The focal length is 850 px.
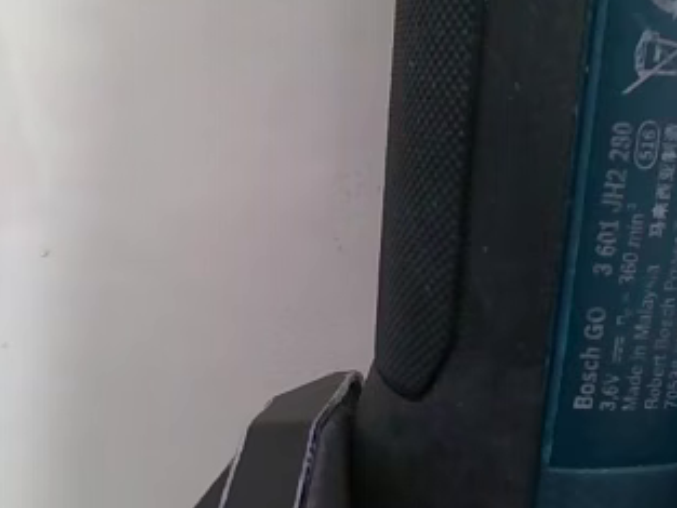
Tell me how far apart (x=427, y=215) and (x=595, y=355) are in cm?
1.8

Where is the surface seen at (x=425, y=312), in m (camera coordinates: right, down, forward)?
(0.007, 0.005, 0.072)

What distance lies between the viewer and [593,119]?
0.207 feet

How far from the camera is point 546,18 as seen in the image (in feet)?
0.208

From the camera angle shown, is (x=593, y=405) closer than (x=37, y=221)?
Yes

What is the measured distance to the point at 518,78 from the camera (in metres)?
0.065

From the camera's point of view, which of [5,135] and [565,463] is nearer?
[565,463]

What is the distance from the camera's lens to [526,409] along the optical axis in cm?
6.8

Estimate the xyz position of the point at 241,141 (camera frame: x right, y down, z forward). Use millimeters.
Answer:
(-12, -15, 117)

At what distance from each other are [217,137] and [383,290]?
0.160ft

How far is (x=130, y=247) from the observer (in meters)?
0.127

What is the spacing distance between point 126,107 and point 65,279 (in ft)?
0.092

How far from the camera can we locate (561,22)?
0.063m

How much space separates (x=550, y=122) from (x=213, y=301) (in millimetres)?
71

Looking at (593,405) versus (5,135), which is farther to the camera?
(5,135)

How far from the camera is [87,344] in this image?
13.3cm

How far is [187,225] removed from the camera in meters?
0.123

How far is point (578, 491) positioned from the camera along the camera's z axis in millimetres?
68

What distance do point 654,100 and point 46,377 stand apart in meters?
0.105

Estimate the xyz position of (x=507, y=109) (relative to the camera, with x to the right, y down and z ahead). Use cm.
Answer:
(1.3, -1.1, 6.5)
